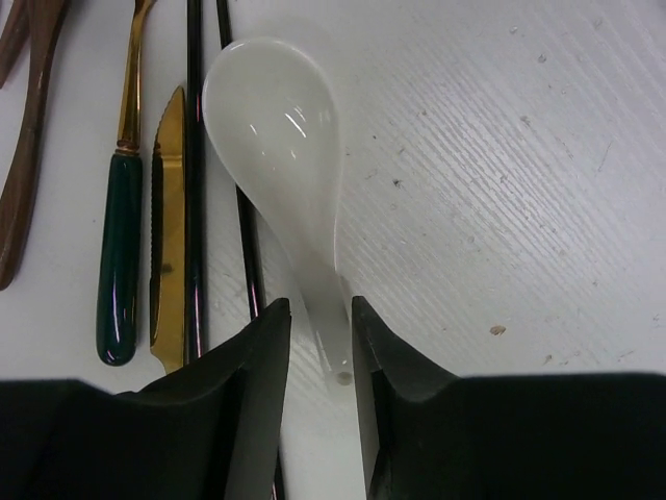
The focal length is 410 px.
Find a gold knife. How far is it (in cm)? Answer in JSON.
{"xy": [168, 193], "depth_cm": 15.0}
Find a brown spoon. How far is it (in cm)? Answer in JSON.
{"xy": [24, 176], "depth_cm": 14.9}
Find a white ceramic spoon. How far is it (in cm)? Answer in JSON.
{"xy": [272, 120], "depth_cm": 14.2}
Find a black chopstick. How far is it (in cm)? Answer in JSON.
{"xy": [246, 210], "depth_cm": 15.1}
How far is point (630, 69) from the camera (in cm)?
13.5
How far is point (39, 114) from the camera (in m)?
0.144
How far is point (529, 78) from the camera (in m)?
0.137
